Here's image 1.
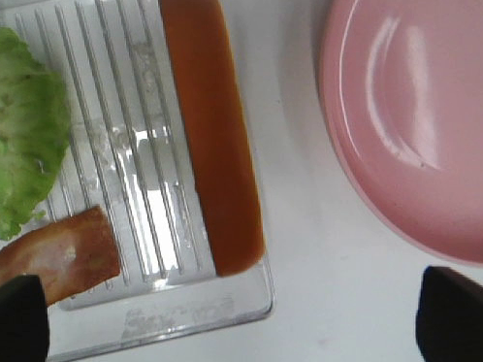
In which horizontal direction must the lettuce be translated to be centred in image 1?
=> right
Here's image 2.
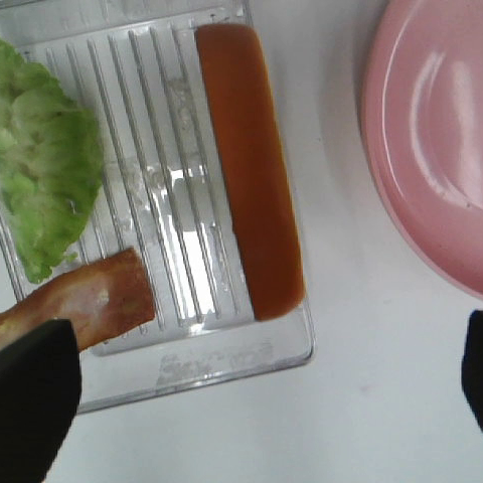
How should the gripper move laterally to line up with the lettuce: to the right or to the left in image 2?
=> left
